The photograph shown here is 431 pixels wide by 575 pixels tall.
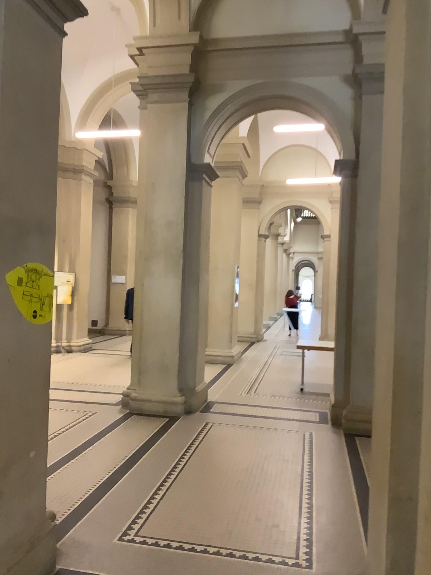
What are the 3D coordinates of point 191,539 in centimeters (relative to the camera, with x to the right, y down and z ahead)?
(-15, 166, 309)

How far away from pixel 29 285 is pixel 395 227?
1.73 m

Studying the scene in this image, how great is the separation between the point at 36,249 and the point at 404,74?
6.09ft

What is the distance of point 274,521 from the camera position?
11.0ft

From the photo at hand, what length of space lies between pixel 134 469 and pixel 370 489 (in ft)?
8.44

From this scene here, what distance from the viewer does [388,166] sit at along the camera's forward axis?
6.16 ft

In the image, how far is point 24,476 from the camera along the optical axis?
2459 millimetres

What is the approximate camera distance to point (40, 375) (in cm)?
255

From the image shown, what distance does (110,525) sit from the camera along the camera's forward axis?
3217mm

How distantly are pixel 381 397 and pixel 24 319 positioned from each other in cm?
170

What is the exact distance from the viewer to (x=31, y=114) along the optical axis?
241 centimetres

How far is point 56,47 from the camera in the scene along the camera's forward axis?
2.59m

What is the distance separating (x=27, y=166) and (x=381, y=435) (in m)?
2.04

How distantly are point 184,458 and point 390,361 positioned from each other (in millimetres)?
3086

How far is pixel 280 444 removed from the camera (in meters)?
4.93

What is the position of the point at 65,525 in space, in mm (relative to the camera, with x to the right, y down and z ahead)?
(-998, 1630, 3197)

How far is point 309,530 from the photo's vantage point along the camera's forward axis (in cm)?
327

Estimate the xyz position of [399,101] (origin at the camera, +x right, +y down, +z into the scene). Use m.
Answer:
(0.71, -0.69, 1.85)
